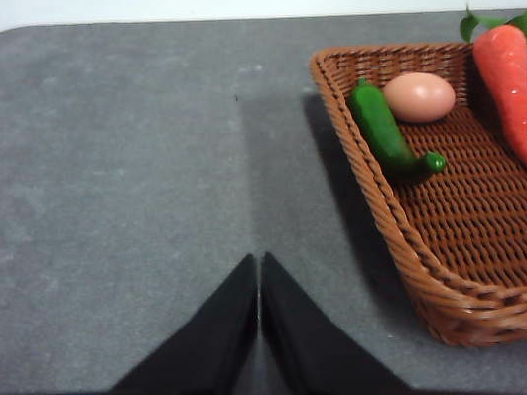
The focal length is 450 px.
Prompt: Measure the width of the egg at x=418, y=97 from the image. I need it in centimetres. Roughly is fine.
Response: Around 6 cm

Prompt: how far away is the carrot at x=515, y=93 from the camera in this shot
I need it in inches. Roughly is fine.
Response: Around 14 in

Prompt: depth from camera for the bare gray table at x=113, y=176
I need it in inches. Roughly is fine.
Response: Around 14 in

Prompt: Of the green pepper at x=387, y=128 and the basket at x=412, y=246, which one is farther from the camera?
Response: The green pepper

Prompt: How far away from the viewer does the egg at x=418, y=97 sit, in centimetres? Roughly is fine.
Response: Around 38 cm

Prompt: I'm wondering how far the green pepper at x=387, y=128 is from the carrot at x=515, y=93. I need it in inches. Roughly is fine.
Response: Around 4 in

